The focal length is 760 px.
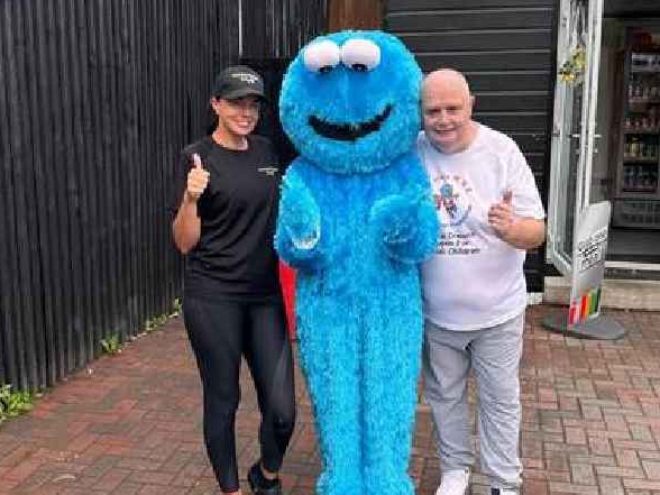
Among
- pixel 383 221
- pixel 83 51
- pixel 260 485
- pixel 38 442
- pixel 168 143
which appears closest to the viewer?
pixel 383 221

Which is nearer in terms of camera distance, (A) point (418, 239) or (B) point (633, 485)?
(A) point (418, 239)

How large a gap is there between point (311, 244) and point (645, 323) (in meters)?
4.23

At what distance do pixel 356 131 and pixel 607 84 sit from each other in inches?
290

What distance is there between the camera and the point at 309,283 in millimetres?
2858

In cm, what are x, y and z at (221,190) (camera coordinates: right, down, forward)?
(-39, -20, 272)

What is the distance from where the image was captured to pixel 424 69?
6562mm

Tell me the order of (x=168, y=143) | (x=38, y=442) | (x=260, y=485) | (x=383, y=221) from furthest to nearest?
(x=168, y=143) > (x=38, y=442) > (x=260, y=485) > (x=383, y=221)

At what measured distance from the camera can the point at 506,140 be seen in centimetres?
279

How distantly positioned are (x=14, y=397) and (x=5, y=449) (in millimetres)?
465

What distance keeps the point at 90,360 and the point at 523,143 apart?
3.84 metres

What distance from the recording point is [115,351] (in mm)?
5331

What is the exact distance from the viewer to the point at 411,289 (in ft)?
9.24

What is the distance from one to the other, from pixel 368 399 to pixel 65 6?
3.27 meters

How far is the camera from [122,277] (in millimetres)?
5479

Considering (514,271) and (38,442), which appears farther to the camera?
(38,442)

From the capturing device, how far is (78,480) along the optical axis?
3.54 metres

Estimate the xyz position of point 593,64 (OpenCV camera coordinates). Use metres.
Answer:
(1.89, -1.32, 5.43)

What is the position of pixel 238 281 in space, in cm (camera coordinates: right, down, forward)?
(-33, 12, 280)

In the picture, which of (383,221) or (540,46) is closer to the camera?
(383,221)

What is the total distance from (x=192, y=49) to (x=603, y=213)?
352cm

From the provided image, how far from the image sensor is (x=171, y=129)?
607 cm

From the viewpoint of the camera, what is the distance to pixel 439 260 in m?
2.82
